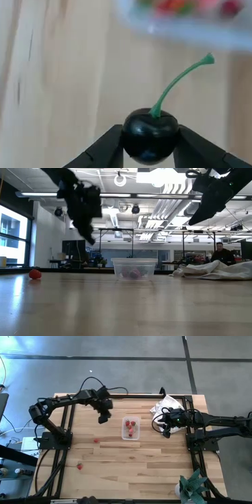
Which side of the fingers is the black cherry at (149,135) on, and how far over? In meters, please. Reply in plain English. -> The horizontal offset in the image from the tool tip to the black cherry at (149,135) is 0.003 meters left.
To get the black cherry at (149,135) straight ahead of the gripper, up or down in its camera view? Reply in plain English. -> To point right at the black cherry at (149,135), the image-frame shift for the gripper is up.
